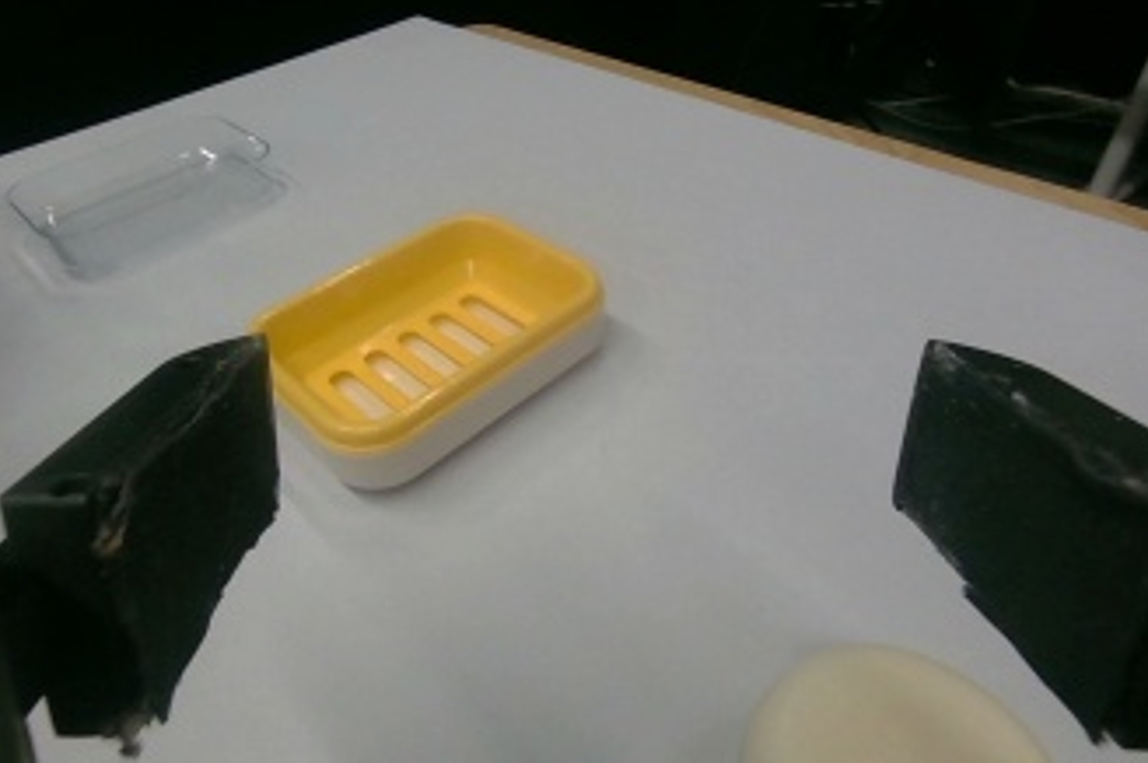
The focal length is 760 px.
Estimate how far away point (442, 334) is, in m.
0.329
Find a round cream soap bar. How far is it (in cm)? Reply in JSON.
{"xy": [873, 705], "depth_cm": 18.2}
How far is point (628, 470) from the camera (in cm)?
27.7
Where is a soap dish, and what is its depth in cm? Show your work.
Position in the image: (435, 334)
Edge pixels: (289, 422), (585, 262)
Size in pixels = √((585 − 289)² + (422 − 262)²) = 336 px
Physical size ≈ 13.3 cm
Depth = focal length × physical size ÷ size in pixels = 760 × 13.3 ÷ 336 = 30.1 cm
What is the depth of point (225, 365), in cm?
7.9
